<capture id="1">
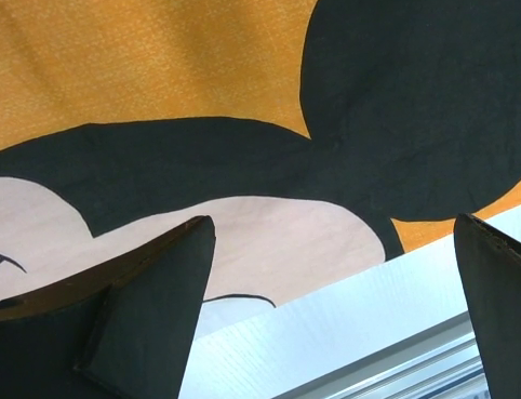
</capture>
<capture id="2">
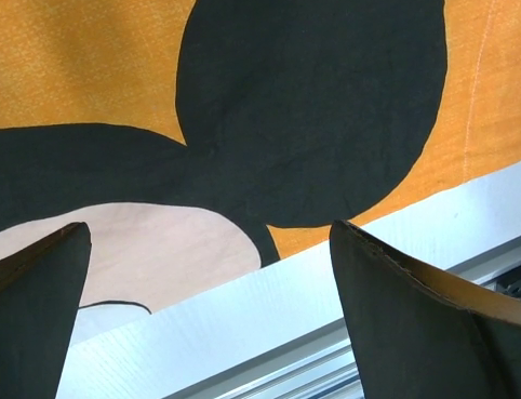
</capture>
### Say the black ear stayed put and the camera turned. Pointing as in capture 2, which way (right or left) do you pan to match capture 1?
left

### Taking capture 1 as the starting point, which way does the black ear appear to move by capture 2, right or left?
left

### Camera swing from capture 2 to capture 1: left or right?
left

